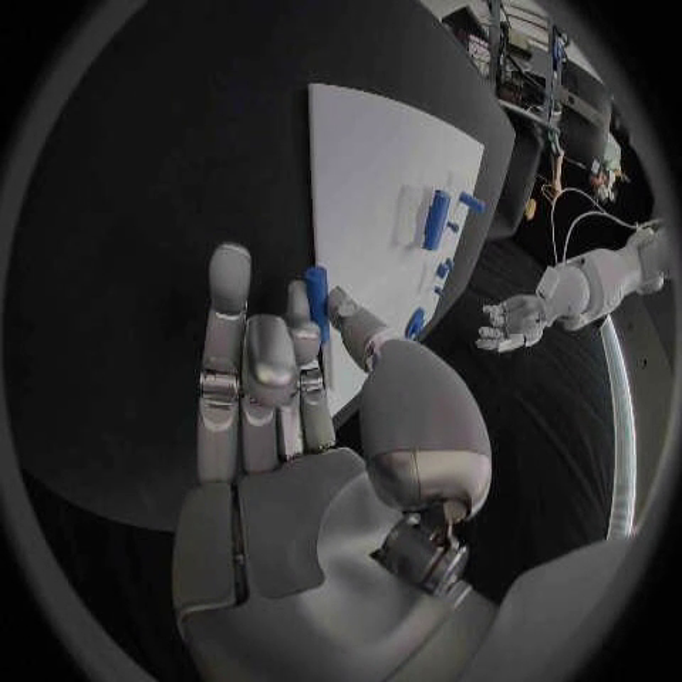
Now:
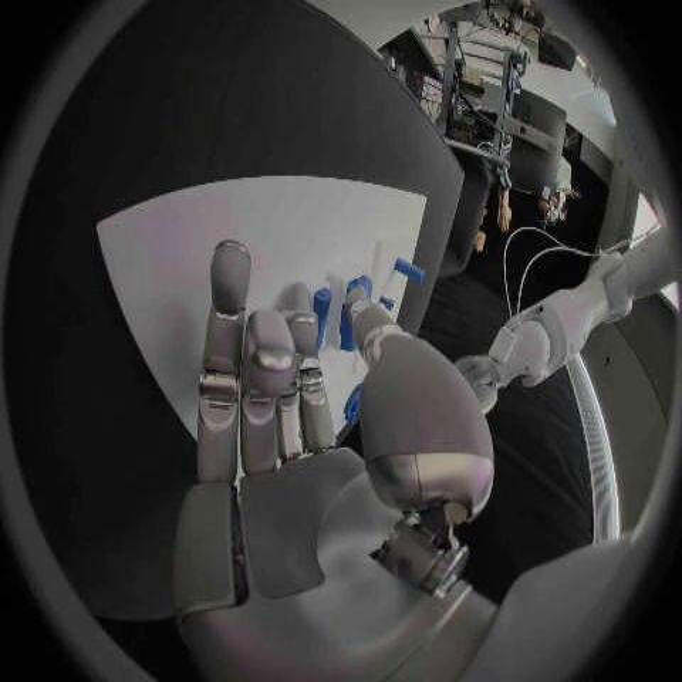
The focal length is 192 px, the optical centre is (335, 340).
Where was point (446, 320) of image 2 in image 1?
[492, 284]
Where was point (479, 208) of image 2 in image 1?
[530, 173]
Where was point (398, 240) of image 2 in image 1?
[461, 176]
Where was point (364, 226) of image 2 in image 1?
[441, 154]
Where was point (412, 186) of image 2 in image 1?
[471, 131]
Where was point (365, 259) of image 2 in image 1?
[440, 181]
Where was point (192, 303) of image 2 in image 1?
[346, 162]
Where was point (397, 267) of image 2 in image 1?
[461, 198]
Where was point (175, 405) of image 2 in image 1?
[314, 242]
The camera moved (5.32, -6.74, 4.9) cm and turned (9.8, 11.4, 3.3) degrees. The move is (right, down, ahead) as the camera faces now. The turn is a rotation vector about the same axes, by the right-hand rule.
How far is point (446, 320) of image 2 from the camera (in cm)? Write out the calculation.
Same point in image 1: (492, 284)
Lens distortion: too large to triangulate
Depth ~ 169.2 cm
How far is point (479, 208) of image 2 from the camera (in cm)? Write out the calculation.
Same point in image 1: (530, 173)
Lens distortion: too large to triangulate
Depth ~ 102.2 cm
